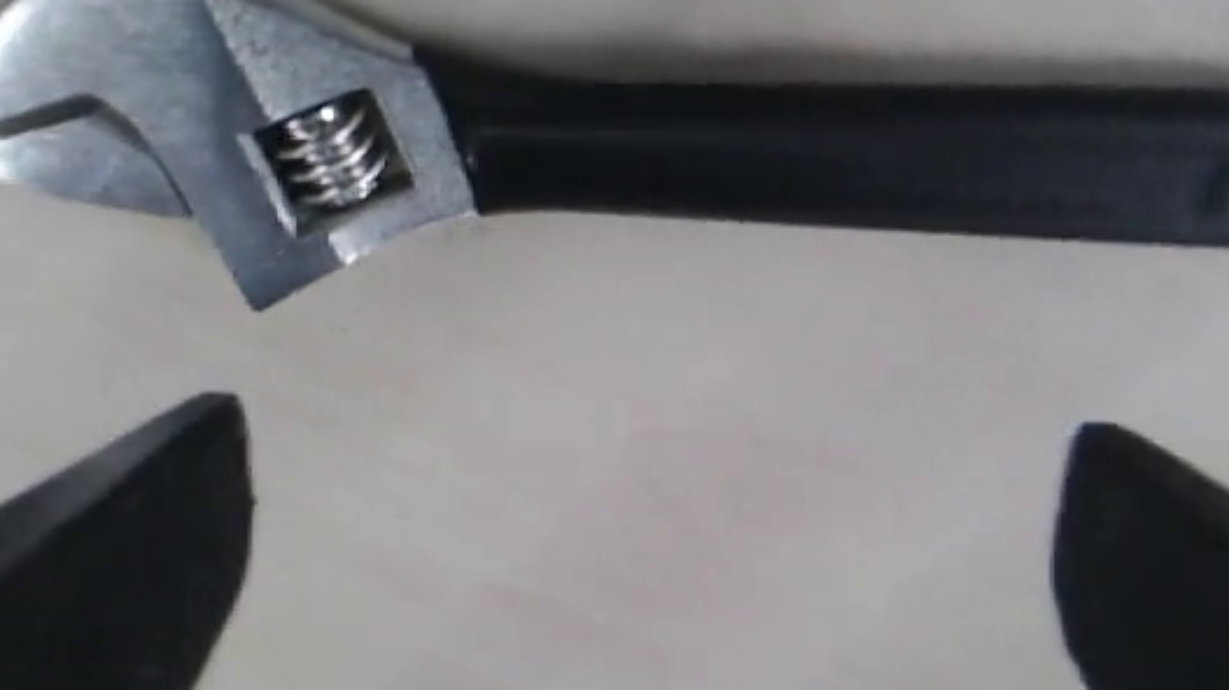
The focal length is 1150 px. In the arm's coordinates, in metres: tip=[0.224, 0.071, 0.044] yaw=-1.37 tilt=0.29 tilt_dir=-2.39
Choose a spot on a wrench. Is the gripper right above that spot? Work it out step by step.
Wrench: at (658, 136)
Spot straight below the gripper: (578, 221)
Error right in the image ≈ 0.010 m
Error up in the image ≈ 0.018 m
Image right, in the arm's axes = (cos(yaw), sin(yaw)) = (cos(-1.37), sin(-1.37)) = (0.199, -0.980)
Image up, in the arm's axes = (-sin(yaw), cos(yaw)) = (0.980, 0.199)
Move = error right × image right + error up × image up = 0.010 × (0.199, -0.980) + 0.018 × (0.980, 0.199) = (0.020, -0.006) m
Goal = tip + move = (0.224, 0.071) + (0.020, -0.006) = (0.244, 0.065) m
Distance to move = √(0.020² + (-0.006)²) = 0.021 m
Lined up (within 0.02 m)? 0.021 ≥ 0.02, so no
